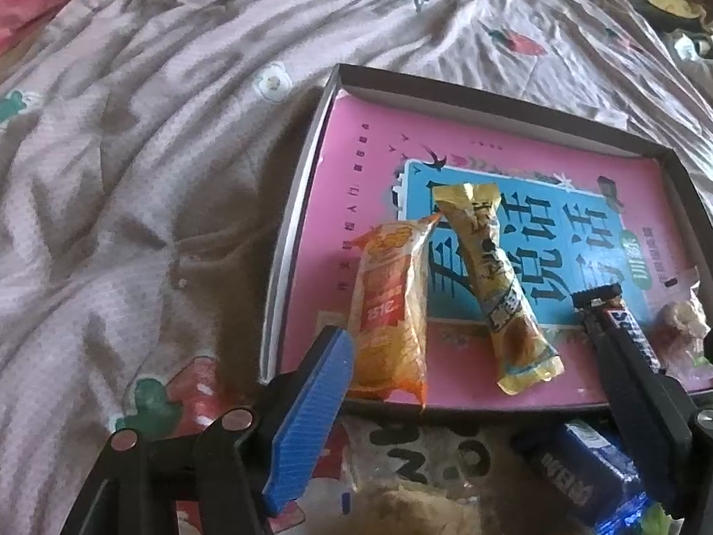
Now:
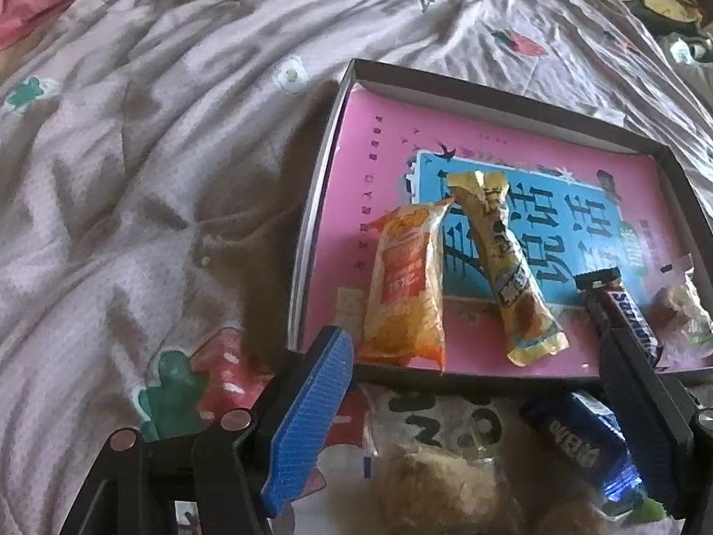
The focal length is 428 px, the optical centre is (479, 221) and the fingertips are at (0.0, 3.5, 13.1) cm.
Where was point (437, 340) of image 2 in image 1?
[417, 375]
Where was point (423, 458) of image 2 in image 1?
[404, 497]
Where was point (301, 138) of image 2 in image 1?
[281, 150]
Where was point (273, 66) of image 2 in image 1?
[254, 74]
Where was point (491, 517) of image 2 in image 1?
out of view
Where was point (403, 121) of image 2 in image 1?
[392, 128]
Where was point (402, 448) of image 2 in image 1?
[382, 485]
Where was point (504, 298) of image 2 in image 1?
[494, 322]
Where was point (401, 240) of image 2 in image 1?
[382, 261]
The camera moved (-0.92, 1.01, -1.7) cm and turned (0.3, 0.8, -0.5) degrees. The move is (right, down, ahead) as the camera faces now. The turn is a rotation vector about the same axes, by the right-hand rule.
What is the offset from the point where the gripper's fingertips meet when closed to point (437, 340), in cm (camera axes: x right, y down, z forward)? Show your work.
Same point in image 1: (417, 375)
Lens distortion: too large to triangulate
Depth by eye ≈ 17.7 cm
Right of the camera ≈ -1.8 cm
Down from the camera ≈ 5.1 cm
Offset = (right, down, depth) − fingertips = (-1.8, 5.1, 17.7) − (0.0, 3.5, 13.1) = (-1.8, 1.6, 4.6) cm
Is that point where the fingertips would close? no
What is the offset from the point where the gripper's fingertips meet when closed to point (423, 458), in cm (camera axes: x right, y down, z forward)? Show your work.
Same point in image 1: (404, 497)
Lens distortion: too large to triangulate
Depth by eye ≈ 15.5 cm
Right of the camera ≈ -2.3 cm
Down from the camera ≈ 9.7 cm
Offset = (right, down, depth) − fingertips = (-2.3, 9.7, 15.5) − (0.0, 3.5, 13.1) = (-2.3, 6.2, 2.4) cm
Is that point where the fingertips would close? no
